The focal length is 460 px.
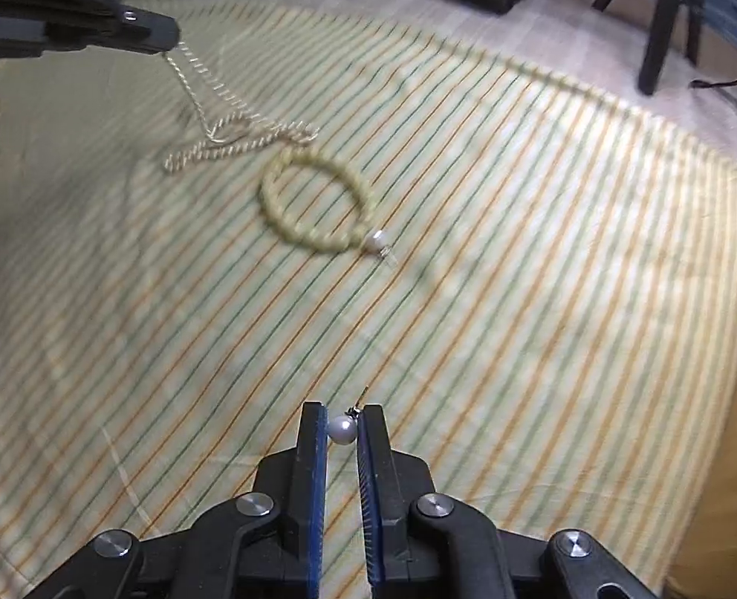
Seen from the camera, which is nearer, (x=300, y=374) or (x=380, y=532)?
(x=380, y=532)

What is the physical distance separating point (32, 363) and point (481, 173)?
250 mm

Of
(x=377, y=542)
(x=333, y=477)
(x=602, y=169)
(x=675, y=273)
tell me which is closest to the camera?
(x=377, y=542)

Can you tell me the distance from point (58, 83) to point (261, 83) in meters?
0.191

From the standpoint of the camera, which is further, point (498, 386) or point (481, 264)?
point (481, 264)

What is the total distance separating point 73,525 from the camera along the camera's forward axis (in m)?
0.150

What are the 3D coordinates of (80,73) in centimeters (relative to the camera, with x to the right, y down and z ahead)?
(-23.1, -18.6, 28.5)

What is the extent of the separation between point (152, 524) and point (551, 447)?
0.530ft

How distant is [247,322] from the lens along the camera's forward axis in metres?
0.191

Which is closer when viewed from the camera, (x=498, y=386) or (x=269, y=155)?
(x=498, y=386)

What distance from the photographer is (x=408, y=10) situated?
0.304 m

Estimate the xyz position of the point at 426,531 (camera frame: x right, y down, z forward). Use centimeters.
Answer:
(1.1, 4.1, 7.3)

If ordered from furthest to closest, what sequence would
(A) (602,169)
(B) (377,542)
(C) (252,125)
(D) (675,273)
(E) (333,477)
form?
(C) (252,125), (A) (602,169), (D) (675,273), (E) (333,477), (B) (377,542)

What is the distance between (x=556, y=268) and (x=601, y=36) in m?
0.254

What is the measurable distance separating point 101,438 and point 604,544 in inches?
8.44

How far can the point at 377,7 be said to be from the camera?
1.007ft

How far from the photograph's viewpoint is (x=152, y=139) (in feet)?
0.800

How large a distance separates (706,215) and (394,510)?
252 mm

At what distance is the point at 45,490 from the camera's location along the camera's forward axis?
0.156 meters

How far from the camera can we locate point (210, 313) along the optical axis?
19.4cm

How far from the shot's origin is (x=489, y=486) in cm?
15.8

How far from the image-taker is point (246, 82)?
0.865ft

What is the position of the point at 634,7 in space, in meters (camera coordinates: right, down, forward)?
(0.276, -0.290, 0.334)
